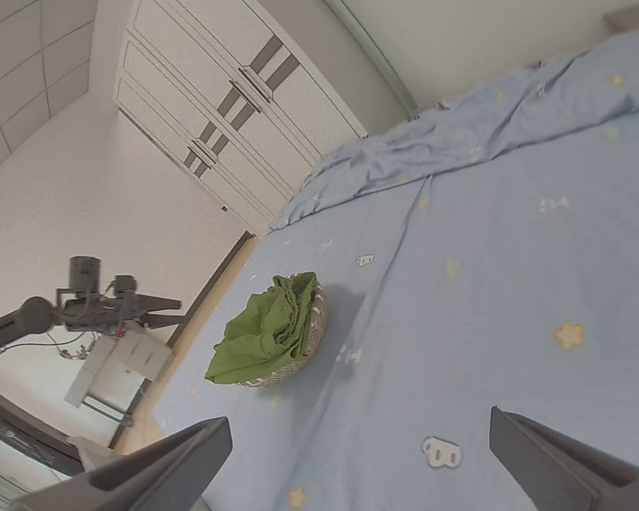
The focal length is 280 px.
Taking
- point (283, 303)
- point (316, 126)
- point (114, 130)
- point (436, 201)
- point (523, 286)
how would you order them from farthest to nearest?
point (114, 130)
point (316, 126)
point (436, 201)
point (283, 303)
point (523, 286)

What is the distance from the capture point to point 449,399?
298mm

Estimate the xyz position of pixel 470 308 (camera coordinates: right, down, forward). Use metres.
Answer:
(0.215, 0.074, 0.368)

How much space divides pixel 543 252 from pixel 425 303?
200 mm

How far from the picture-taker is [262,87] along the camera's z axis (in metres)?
1.394

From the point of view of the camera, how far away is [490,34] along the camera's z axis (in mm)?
1071

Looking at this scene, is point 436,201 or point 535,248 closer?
point 535,248

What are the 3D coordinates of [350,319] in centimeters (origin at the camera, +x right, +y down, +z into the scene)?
(5.9, 12.3, 53.8)

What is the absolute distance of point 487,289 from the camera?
36.9 centimetres

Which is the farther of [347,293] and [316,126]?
[316,126]

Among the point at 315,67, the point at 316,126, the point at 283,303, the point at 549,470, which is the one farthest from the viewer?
the point at 316,126

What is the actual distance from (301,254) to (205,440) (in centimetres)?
87.0

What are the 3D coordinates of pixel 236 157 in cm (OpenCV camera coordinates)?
(-57.9, -68.4, 192.8)

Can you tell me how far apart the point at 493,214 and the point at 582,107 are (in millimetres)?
335

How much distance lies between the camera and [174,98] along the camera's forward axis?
1.718 meters

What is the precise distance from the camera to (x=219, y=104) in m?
1.613

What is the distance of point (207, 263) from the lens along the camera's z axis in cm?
334.3

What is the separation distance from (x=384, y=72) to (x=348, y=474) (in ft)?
6.085

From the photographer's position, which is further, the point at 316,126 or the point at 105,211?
the point at 105,211

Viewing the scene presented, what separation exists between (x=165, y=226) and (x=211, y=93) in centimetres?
195.8

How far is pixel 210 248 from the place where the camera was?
3.368 metres

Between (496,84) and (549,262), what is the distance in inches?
25.42

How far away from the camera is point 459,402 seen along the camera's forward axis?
0.286 metres
